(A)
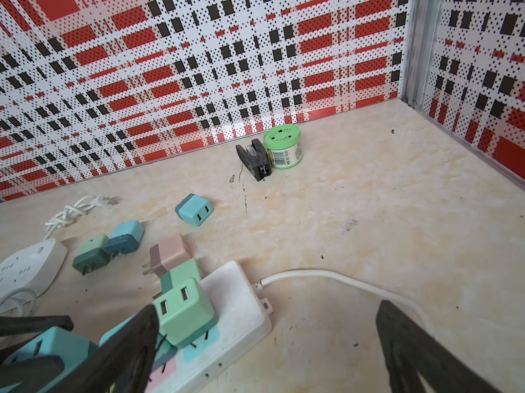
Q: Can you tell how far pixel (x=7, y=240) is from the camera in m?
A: 0.49 m
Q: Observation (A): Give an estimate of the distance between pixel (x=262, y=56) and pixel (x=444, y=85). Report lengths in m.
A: 0.38 m
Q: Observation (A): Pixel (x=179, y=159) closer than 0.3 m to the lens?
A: no
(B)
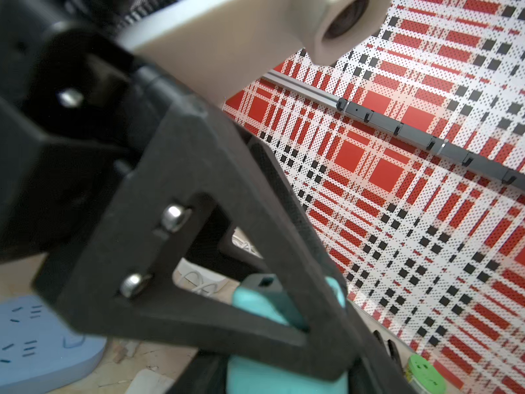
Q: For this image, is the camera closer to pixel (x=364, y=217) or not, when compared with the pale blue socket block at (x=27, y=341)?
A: no
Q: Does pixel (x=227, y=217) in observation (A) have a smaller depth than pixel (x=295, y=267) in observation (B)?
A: no
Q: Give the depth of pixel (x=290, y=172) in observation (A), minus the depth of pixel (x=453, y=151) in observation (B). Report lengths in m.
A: -0.07 m
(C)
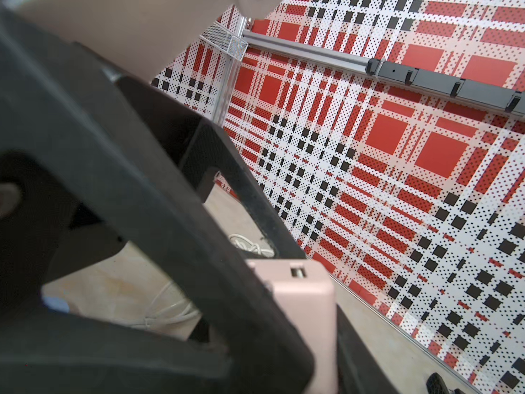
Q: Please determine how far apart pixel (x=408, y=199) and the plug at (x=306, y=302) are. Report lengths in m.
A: 0.55 m
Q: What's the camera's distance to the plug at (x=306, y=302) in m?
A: 0.07 m
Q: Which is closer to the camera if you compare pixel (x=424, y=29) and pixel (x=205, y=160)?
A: pixel (x=205, y=160)
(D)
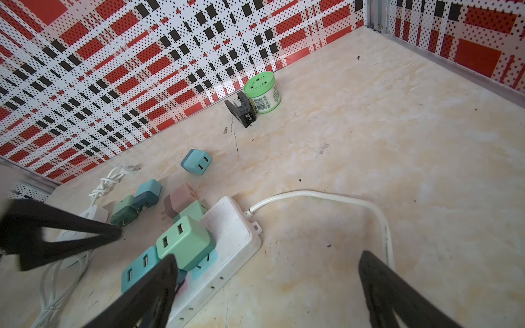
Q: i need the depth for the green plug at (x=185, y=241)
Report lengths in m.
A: 0.18 m
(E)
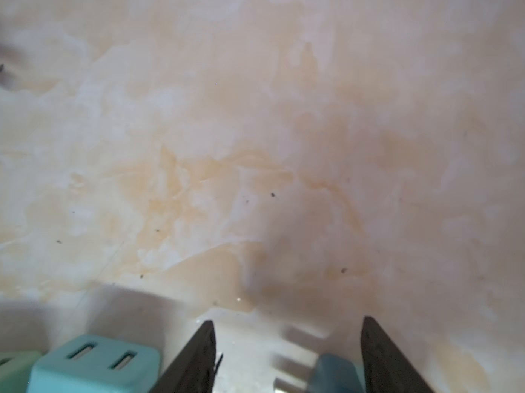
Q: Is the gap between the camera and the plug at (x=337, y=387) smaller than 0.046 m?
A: no
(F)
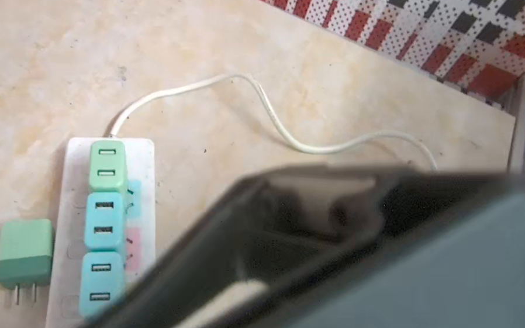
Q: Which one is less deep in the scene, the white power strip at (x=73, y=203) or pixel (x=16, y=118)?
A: the white power strip at (x=73, y=203)
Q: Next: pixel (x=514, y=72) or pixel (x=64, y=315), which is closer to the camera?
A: pixel (x=64, y=315)
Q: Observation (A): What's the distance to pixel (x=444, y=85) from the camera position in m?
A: 0.43 m
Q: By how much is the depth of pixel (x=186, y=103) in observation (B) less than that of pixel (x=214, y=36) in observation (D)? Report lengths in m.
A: 0.43 m
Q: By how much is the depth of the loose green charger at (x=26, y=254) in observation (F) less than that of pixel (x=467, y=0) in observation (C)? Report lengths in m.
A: 0.16 m
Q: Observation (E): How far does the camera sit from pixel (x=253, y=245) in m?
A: 0.12 m
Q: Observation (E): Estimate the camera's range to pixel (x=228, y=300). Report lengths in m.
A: 0.12 m
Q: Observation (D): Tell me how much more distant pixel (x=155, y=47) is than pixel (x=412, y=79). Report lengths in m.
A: 0.20 m
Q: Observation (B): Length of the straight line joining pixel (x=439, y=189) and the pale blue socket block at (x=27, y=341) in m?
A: 0.76 m
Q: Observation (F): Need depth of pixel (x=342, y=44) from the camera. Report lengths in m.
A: 0.53 m
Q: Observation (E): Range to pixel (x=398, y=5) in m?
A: 0.11 m
